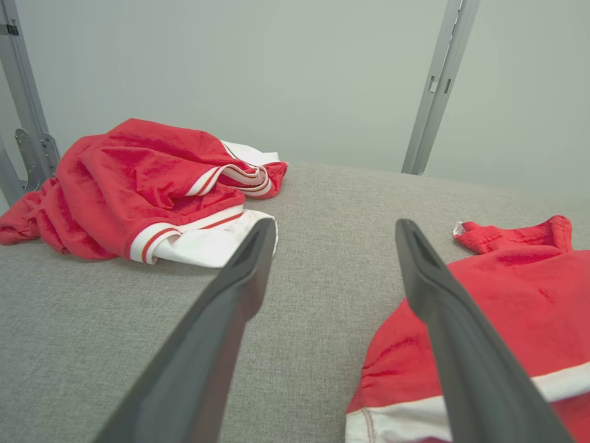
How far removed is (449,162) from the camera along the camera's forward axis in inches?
32.26

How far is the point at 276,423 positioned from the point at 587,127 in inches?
41.63

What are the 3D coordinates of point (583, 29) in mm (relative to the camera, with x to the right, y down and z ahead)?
(689, -462, 607)

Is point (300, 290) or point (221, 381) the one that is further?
point (300, 290)

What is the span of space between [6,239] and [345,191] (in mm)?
360

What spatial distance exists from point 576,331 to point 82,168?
438mm

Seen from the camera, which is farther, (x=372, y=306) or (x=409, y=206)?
(x=409, y=206)

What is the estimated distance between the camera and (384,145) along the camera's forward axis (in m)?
0.797

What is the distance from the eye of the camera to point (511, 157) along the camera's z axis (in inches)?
31.29

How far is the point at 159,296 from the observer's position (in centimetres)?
24.7

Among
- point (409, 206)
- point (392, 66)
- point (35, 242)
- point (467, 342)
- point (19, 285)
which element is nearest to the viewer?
point (467, 342)

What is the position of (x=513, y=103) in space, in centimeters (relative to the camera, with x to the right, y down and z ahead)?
(57.5, -31.1, 71.6)

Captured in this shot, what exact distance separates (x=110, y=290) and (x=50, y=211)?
0.303 ft

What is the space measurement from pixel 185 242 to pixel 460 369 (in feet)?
0.789

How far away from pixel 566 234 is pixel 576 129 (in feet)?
2.417

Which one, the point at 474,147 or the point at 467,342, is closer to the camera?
the point at 467,342

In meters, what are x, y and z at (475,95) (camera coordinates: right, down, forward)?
(0.468, -0.328, 0.717)

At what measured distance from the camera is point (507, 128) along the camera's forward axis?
0.751 metres

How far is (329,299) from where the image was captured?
25.1 centimetres

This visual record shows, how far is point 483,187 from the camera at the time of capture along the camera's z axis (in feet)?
1.584

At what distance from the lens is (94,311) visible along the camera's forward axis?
234 millimetres

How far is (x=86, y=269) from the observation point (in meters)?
0.266

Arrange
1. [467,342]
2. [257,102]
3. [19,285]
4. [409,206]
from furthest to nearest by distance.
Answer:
[257,102]
[409,206]
[19,285]
[467,342]
